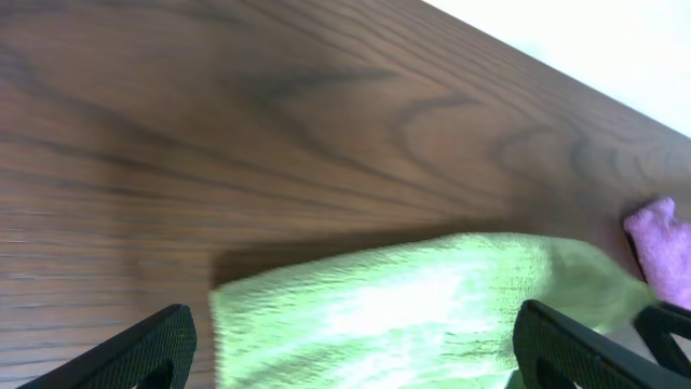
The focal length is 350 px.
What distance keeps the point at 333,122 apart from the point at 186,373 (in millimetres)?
153

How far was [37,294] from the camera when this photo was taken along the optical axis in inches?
5.25

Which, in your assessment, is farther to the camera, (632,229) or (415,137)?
(632,229)

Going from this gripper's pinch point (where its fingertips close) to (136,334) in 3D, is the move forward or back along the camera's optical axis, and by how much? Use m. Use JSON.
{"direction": "back", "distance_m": 0.019}

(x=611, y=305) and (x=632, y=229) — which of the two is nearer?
(x=611, y=305)

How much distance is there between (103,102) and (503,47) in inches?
12.43

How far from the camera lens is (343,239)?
20.9cm

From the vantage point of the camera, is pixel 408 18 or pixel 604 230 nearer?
pixel 408 18

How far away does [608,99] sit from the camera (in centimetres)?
43.2

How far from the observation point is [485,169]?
286mm

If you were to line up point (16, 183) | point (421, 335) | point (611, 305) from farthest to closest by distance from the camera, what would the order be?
point (611, 305) > point (421, 335) > point (16, 183)

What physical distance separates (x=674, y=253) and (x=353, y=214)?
419 millimetres

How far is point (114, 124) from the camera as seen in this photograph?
15.2cm

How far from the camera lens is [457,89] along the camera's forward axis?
0.908 ft

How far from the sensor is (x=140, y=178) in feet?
0.510

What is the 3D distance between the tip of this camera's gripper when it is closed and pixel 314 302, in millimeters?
79

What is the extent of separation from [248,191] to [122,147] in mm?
59

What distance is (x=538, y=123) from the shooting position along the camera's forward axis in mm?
337

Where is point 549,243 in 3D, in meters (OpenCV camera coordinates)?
(0.157, 0.038, 0.272)

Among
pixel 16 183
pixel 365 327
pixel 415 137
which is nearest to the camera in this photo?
pixel 16 183

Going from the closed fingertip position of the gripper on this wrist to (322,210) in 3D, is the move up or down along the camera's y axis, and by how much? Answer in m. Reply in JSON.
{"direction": "up", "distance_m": 0.025}

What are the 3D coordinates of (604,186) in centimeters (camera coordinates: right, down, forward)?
(29.6, -1.0, 40.2)

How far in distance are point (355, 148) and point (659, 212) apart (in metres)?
0.423

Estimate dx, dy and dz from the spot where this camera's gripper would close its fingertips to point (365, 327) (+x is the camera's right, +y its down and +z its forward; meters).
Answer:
(0.010, 0.038, 0.095)

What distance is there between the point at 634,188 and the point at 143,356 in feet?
1.839

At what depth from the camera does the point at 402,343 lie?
0.206 metres

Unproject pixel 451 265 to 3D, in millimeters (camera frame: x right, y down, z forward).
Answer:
(66, 45, 224)
